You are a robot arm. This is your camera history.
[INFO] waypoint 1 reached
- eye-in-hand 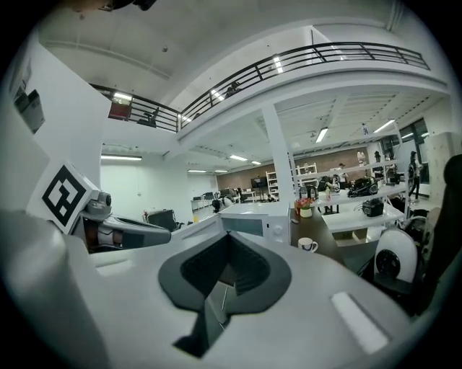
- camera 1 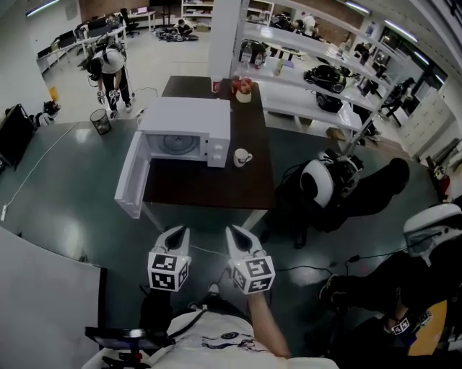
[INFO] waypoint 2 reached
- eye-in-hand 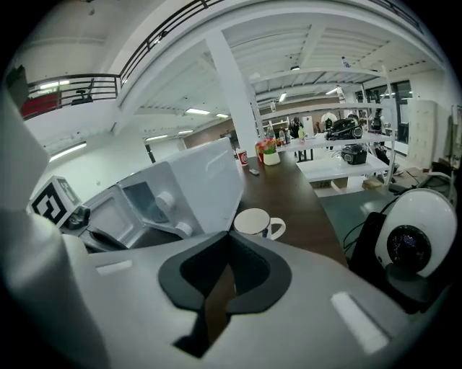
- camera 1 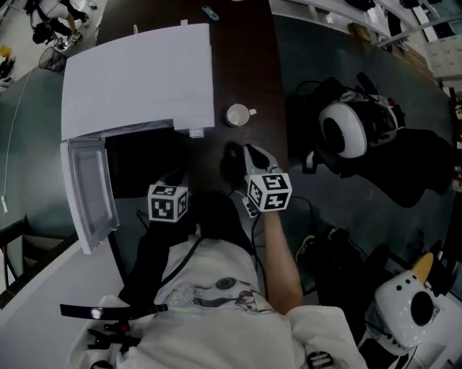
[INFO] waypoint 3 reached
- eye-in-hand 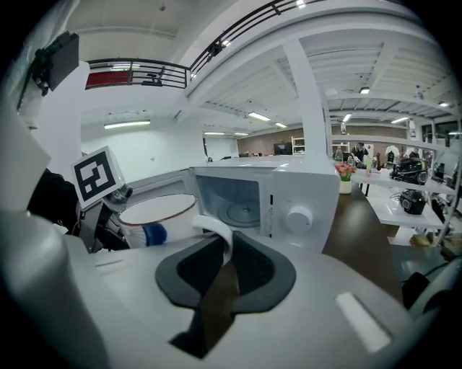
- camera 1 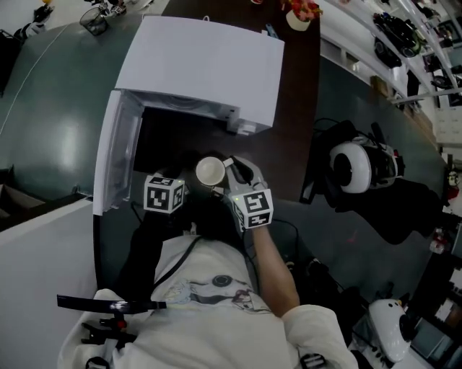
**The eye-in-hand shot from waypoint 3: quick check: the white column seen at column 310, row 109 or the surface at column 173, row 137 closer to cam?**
The white column seen at column 310, row 109.

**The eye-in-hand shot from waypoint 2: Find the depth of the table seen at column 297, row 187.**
Approximately 0.39 m.

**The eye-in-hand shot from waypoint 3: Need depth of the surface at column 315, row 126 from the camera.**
Approximately 0.80 m.

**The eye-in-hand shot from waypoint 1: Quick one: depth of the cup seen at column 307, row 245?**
Approximately 0.40 m.

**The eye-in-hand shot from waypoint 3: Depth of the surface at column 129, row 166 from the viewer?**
Approximately 2.32 m.

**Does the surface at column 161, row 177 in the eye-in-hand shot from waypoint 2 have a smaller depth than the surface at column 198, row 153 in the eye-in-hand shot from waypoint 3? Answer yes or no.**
Yes.

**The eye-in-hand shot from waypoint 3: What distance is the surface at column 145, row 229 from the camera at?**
Approximately 0.08 m.

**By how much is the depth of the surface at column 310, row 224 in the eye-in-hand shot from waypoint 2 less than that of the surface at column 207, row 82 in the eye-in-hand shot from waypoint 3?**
1.30 m.

